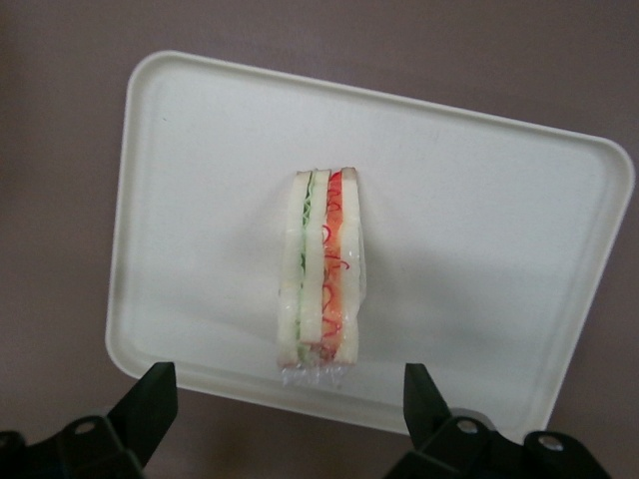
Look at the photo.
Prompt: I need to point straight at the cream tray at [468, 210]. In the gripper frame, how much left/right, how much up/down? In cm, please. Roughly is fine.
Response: 12cm right and 6cm up.

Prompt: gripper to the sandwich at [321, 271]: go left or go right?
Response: Right.

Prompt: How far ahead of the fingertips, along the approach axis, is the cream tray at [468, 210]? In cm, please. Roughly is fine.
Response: 14cm.

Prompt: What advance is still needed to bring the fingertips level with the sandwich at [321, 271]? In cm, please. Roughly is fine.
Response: 8cm.

